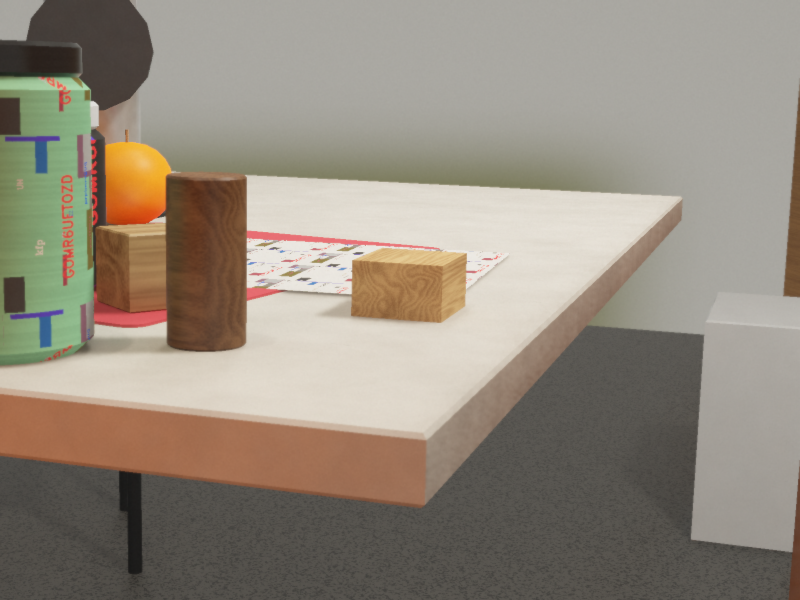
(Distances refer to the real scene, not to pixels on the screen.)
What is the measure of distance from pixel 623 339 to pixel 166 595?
2876 millimetres

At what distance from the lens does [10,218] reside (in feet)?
1.763

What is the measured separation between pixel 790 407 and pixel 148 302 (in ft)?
7.413

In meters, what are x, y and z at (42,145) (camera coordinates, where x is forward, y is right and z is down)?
(0.540, -0.150, -0.065)

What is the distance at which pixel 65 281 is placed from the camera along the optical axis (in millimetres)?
558

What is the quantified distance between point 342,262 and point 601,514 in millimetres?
2233

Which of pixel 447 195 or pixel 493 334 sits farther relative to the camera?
pixel 447 195

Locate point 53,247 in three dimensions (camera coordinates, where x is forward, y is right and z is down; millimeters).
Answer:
(551, -148, -22)

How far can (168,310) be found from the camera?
23.35 inches

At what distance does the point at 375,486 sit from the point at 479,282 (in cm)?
34.9

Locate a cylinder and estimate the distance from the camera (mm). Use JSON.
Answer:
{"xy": [206, 261], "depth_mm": 580}

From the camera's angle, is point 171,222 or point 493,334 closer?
point 171,222

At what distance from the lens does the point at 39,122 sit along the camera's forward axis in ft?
1.764

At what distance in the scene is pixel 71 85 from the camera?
0.553 m

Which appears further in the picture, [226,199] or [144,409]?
[226,199]

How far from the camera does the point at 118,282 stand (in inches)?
26.49

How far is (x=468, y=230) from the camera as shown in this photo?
1075mm

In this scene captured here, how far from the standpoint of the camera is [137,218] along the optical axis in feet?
3.335
